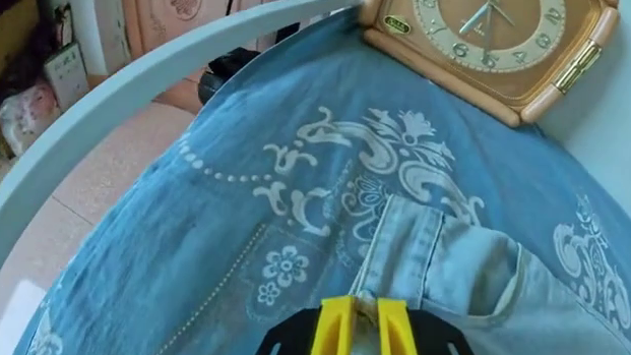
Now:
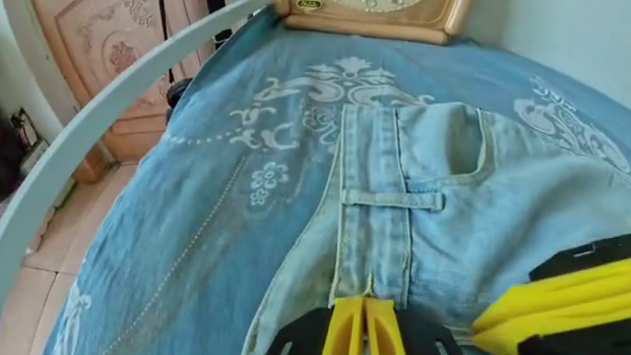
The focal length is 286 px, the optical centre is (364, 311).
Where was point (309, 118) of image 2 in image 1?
[350, 194]
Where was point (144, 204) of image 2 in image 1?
[137, 243]
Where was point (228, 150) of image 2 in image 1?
[248, 205]
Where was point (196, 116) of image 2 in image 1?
[225, 133]
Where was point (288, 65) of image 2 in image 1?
[348, 96]
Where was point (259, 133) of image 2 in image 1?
[289, 193]
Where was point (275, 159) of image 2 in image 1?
[298, 244]
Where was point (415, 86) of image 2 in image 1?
[470, 182]
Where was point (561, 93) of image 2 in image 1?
[600, 222]
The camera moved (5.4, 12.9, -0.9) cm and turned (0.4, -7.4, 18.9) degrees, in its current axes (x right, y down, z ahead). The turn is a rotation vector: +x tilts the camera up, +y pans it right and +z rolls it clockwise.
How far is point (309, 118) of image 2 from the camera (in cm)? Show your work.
In image 1: (350, 194)
Lens distortion: too large to triangulate
Depth by eye: about 32.9 cm
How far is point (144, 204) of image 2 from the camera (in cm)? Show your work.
In image 1: (137, 243)
Lens distortion: too large to triangulate
Depth by eye: about 26.1 cm
